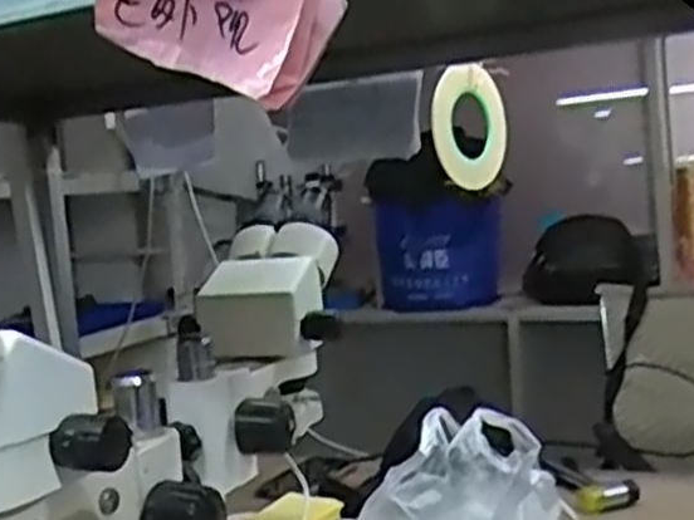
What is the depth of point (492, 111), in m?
1.026
